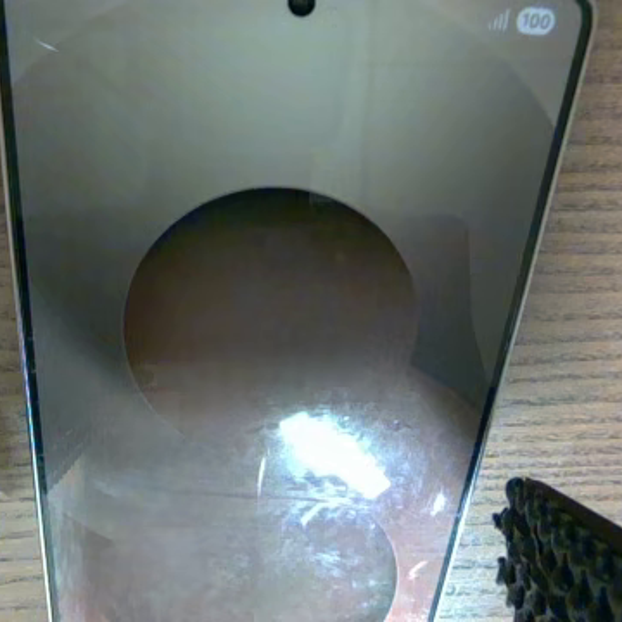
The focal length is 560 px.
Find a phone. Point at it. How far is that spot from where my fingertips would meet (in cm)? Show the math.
Where the fingertips would meet: at (252, 510), depth: about 9.5 cm
Phone: at (282, 156), depth: about 8.5 cm
Ahead = object depth - fingertip depth = 8.5 - 9.5 = -1.0 cm
Right of the fingertips: about 0.5 cm
Down from the fingertips: about -5.7 cm
Straight-line distance = sqrt(ahead^2 + right^2 + down^2) = sqrt((-1.0)^2 + 0.5^2 + (-5.7)^2) = 5.8 cm
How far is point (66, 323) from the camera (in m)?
0.09
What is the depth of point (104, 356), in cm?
9.5
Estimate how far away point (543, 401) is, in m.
0.10
